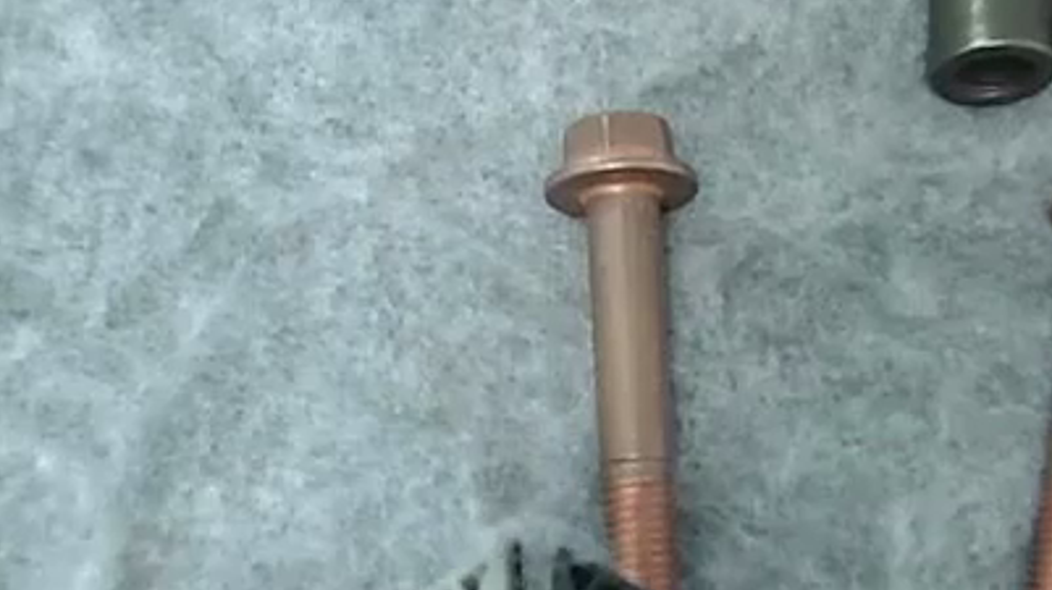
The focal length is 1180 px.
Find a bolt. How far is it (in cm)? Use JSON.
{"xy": [628, 336], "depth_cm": 15.3}
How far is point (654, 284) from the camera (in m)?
0.155
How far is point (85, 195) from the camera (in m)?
0.154
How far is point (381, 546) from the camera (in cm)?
15.0
